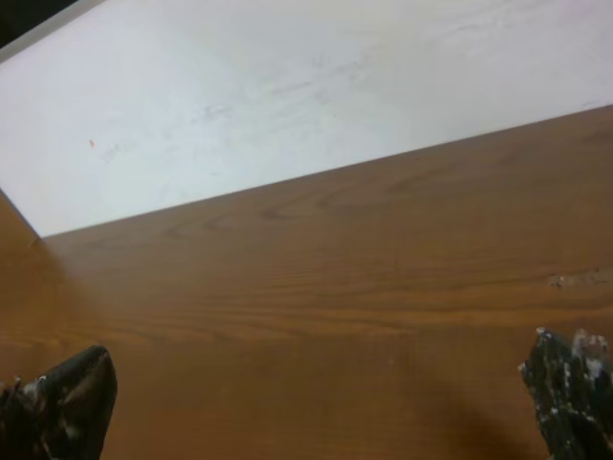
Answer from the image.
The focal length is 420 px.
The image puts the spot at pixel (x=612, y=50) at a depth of 47.0cm.
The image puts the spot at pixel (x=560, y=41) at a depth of 47.9cm.
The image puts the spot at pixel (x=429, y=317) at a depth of 33.5cm.
